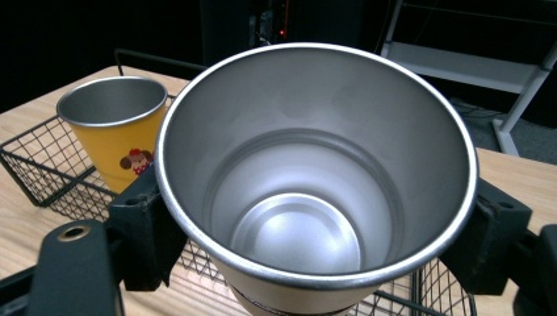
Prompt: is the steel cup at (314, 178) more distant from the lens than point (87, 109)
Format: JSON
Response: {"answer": false}

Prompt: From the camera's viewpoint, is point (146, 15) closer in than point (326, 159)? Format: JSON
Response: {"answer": false}

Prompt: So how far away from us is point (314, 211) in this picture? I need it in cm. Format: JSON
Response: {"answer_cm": 12.7}

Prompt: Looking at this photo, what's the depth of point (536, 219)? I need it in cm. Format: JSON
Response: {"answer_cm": 30.3}

